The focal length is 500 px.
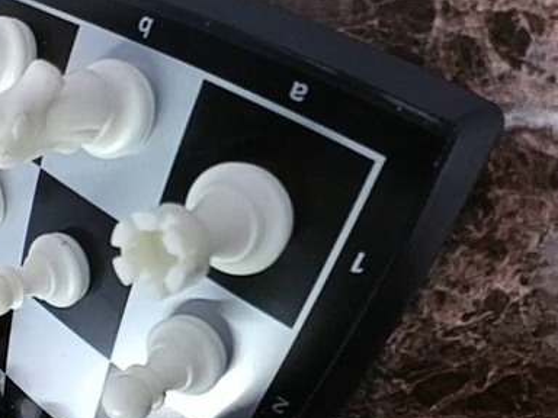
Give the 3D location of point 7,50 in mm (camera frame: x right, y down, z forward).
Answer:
(-57, -34, 91)

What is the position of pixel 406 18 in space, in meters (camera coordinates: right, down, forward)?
(0.023, -0.034, 0.082)

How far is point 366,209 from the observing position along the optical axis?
77 millimetres

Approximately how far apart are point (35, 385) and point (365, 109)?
0.11 meters

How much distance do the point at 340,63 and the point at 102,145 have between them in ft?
0.14

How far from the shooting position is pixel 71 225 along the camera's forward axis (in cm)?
10.0

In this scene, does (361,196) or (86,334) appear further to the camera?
(86,334)

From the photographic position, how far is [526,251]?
0.08 m

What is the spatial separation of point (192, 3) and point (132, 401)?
70mm

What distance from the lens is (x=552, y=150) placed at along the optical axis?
0.08 m

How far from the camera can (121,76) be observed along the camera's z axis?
0.08m

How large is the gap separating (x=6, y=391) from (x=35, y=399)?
0.045 ft

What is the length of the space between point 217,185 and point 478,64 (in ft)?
0.16

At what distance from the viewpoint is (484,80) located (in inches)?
3.12

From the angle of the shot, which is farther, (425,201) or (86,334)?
(86,334)

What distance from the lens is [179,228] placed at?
0.07 meters

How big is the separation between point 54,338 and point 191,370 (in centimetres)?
4.4

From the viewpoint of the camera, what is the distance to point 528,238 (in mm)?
81

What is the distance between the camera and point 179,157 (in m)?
0.09

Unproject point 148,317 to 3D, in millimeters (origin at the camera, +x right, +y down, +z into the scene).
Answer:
(-26, 22, 96)
